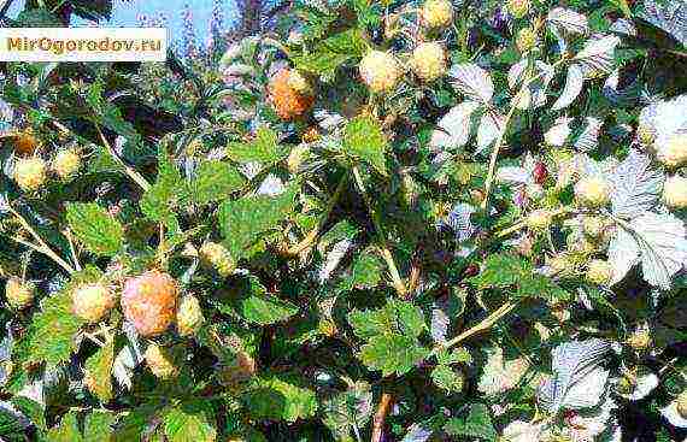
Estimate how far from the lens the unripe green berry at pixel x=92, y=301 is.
Roughly 57.9 centimeters.
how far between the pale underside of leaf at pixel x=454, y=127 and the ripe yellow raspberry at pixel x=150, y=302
Roughly 21.6 centimeters in a straight line.
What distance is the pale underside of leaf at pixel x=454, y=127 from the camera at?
I'd estimate 71.2 centimeters.
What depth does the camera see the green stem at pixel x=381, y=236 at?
The green stem at pixel x=381, y=236 sits about 67.4 centimeters away.
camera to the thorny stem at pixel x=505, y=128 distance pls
70.5 centimeters.
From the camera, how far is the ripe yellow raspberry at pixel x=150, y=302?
Estimated at 55.6 centimeters.
